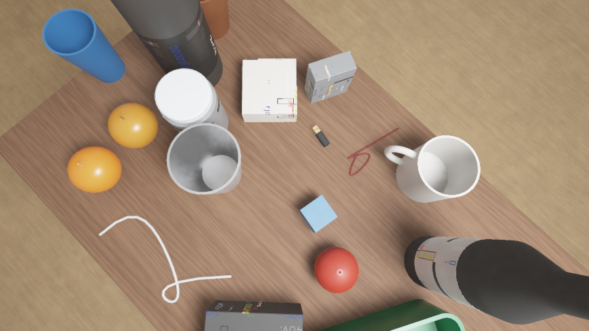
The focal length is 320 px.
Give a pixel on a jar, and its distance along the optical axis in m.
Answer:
(188, 100), 0.398 m

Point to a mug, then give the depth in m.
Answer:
(438, 168), 0.512 m

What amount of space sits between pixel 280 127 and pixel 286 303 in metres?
0.267

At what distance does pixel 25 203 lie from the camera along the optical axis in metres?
1.130

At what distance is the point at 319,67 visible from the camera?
45.3 cm

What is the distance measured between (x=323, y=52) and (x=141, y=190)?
0.370 metres

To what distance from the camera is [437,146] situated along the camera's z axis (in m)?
0.482

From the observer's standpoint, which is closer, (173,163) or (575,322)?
(173,163)

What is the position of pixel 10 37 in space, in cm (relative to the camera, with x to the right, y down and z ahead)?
(-109.5, -49.4, 124.8)

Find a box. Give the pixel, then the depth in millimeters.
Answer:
[269, 90], 490 millimeters

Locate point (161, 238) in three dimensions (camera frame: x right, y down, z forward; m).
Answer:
(-0.198, 0.108, 0.482)

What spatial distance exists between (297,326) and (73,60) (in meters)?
0.459

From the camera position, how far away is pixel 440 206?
504 millimetres

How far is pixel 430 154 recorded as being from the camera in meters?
0.516

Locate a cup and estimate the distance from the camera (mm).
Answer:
[205,159], 495 mm

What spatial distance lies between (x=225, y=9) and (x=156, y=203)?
0.313m

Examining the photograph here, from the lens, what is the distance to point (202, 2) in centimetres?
44.2

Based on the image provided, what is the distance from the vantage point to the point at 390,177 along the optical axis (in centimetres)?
51.1

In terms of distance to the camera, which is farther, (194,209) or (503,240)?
(194,209)

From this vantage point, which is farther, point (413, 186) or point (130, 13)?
point (413, 186)

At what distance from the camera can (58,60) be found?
4.058 ft
